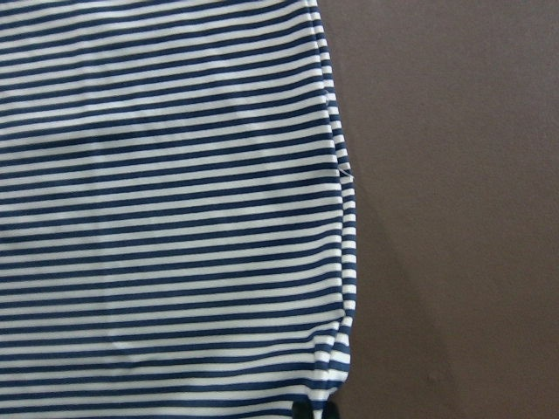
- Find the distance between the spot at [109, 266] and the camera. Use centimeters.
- 18.7 centimeters
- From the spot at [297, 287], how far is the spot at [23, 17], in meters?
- 0.187 meters
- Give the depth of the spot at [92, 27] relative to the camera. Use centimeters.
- 19.2 centimeters
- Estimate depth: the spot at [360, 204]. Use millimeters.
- 182 millimeters
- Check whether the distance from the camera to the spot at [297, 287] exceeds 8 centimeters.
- Yes
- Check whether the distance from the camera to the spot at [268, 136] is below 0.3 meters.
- Yes
